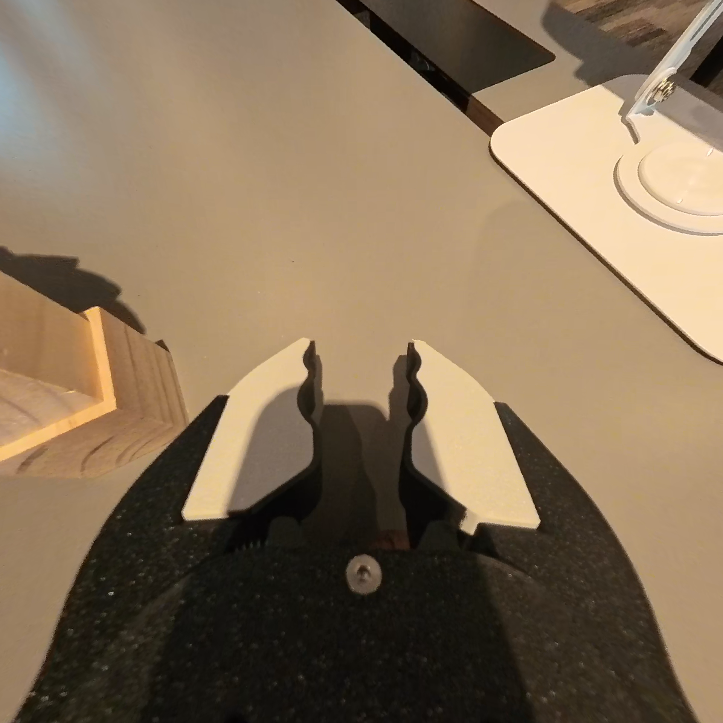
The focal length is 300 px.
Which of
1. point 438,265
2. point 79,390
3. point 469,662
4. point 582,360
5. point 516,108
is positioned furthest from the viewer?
point 516,108

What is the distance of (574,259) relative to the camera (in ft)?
0.62

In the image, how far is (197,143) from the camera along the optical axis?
9.75 inches

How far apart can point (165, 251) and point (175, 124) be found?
5.50 inches

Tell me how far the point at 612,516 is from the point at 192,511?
169 mm

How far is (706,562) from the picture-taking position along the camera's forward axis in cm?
12.8

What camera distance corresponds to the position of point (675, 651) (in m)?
0.12

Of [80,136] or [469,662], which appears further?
[80,136]

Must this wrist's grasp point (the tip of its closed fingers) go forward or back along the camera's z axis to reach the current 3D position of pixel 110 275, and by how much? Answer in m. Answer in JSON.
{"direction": "forward", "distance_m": 0.058}

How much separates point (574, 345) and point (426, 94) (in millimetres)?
245

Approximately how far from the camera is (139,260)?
20.5 centimetres

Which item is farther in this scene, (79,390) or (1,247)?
(1,247)

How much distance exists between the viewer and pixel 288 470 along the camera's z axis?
0.227 feet

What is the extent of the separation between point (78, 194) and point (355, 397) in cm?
26.7

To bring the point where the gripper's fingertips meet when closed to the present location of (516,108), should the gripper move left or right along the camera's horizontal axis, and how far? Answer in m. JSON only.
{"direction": "right", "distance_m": 0.126}

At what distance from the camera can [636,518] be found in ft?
0.44

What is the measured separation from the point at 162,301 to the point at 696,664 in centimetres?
30.6

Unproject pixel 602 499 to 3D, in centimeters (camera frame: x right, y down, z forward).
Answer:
(11.0, 6.3, 13.9)

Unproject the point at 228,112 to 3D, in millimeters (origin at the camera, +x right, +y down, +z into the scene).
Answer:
(-115, -215, 262)

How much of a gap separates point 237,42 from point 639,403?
45.8 centimetres

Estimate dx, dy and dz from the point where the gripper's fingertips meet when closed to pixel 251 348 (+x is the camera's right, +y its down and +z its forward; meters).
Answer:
(-0.063, 0.003, 0.033)

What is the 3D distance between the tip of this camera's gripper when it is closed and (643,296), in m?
0.17

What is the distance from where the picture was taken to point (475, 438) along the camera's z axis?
78 millimetres

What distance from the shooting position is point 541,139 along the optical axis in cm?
22.5

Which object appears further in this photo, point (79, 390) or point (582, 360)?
point (582, 360)

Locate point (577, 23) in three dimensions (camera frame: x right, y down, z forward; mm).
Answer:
(205, -321, 289)

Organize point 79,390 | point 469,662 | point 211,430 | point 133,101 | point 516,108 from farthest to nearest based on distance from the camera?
point 133,101, point 516,108, point 79,390, point 211,430, point 469,662
